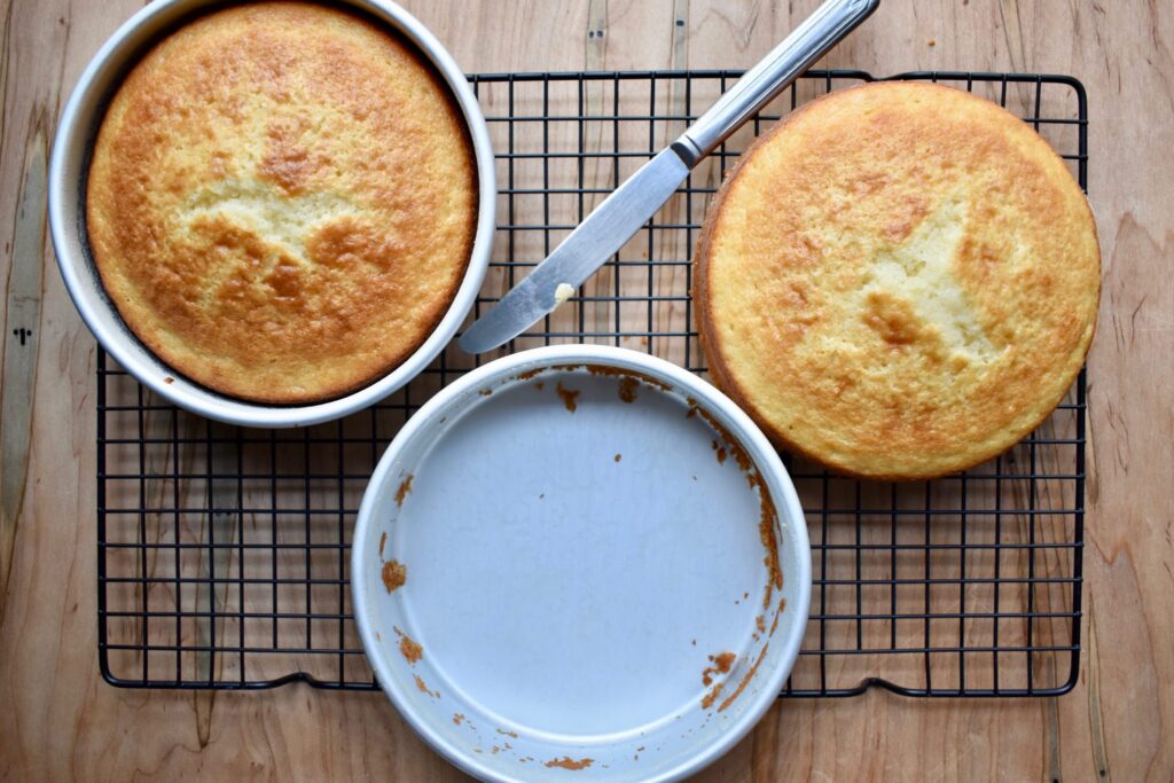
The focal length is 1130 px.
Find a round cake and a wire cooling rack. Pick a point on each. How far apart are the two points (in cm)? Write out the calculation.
Round cake: pixel (897, 280), depth ≈ 46.9 cm
Wire cooling rack: pixel (295, 493), depth ≈ 52.4 cm
Difference across the image ≈ 28.1 cm
Depth difference = 52.4 − 46.9 = 5.5 cm
Total distance = √(difference across the image² + depth difference²) = √(28.1² + 5.5²) = 28.6 cm
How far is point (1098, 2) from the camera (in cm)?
52.1
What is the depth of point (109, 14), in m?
0.522
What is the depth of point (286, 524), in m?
0.525
